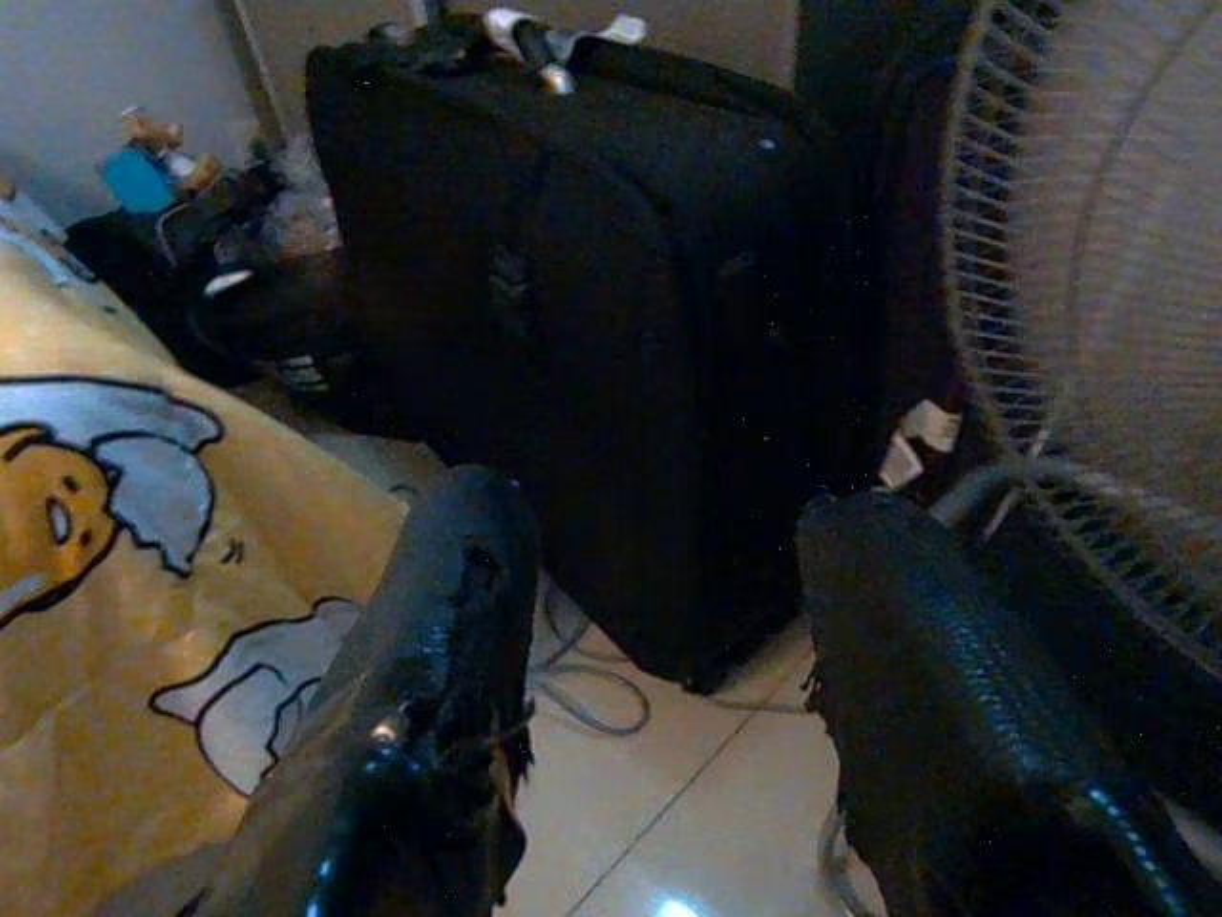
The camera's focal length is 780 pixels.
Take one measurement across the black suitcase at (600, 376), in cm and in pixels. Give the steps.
Real size ≈ 56.2 cm
Endpoints: (571, 94), (630, 657)
Size in the image = √((630 − 571)² + (657 − 94)²) = 566 px
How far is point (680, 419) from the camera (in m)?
0.584
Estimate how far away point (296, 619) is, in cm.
61.7
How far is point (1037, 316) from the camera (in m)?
0.349
